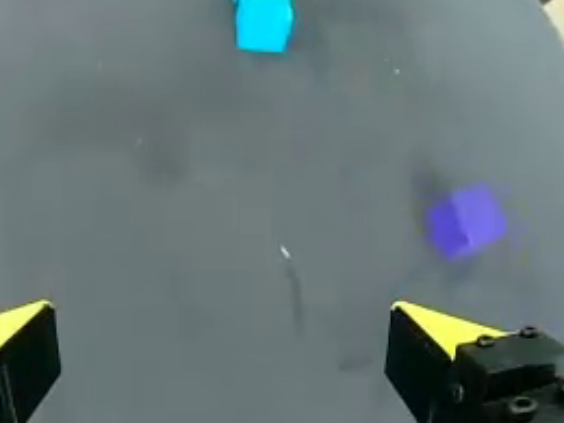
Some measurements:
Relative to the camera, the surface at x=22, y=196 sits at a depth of 8 in.
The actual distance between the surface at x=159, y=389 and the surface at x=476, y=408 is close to 6 in.
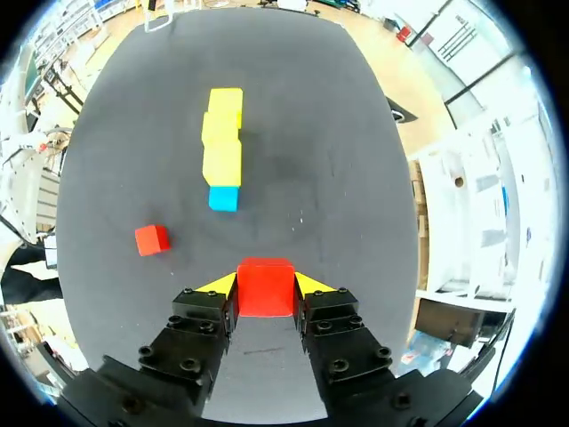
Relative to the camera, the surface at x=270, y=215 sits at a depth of 9 in.
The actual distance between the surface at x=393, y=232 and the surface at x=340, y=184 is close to 5 in.
